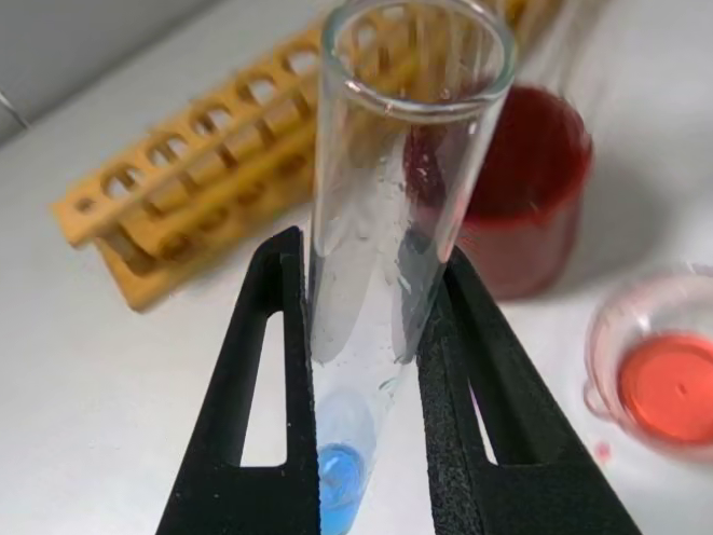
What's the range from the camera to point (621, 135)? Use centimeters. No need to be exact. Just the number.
42
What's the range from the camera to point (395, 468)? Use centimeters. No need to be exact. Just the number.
35
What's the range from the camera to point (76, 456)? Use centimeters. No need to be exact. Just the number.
39
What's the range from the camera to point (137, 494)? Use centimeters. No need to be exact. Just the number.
38
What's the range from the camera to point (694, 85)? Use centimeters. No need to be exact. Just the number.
42
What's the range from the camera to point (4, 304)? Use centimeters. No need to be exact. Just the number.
46
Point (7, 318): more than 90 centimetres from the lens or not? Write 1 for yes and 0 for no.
0
